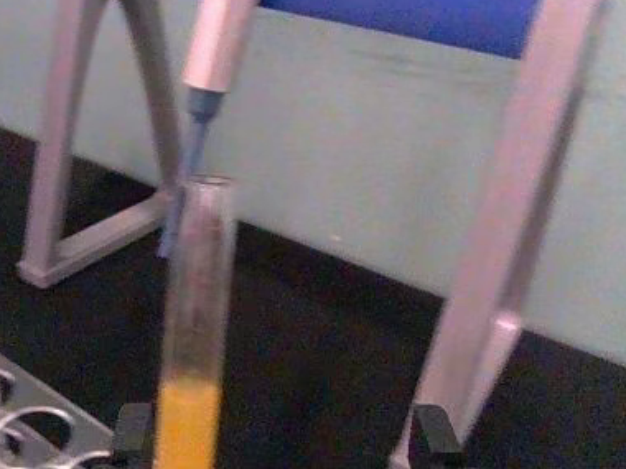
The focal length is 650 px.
Q: Tell me whether the spot at (25, 265) is closer to the camera than the spot at (236, 2). Return a boolean.
A: false
Q: is the spot at (71, 407) further away than 15 cm from cam
Return a boolean.
A: true
Q: What is the distance between the camera and the spot at (402, 94)?
A: 44.7 cm
Q: what depth is the spot at (233, 9) at
A: 31.0 cm
Q: Can you tell if the spot at (317, 351) is more than 20 cm away from the camera? Return a boolean.
A: true
Q: Judging from the image, how far is the spot at (233, 9) from the spot at (236, 2)?
A: 0.3 cm
Q: Please give distance of the spot at (25, 265) from the spot at (71, 407).
A: 21.4 cm
